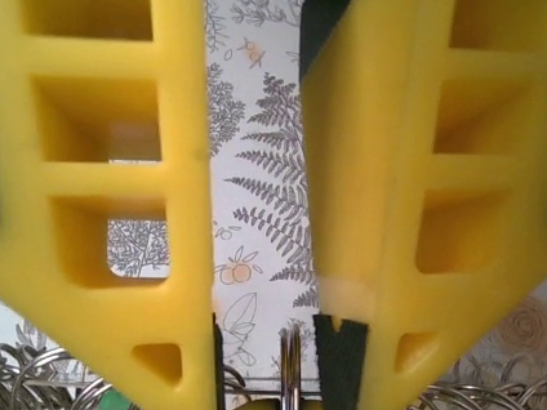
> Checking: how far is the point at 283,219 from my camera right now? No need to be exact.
30 centimetres
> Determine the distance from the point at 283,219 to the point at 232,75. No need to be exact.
11 centimetres
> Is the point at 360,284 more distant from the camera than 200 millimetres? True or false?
false
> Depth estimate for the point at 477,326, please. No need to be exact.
6 centimetres
